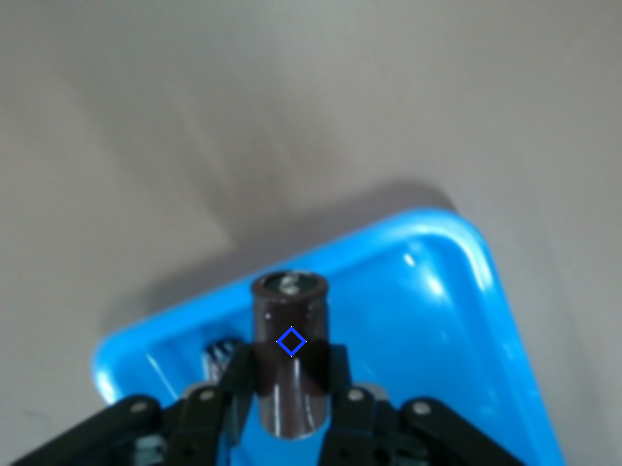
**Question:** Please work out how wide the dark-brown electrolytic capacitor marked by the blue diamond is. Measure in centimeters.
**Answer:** About 2.9 cm, judging by the image.

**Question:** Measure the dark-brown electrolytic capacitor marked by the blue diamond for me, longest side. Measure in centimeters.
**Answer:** Maybe 6.6 cm.

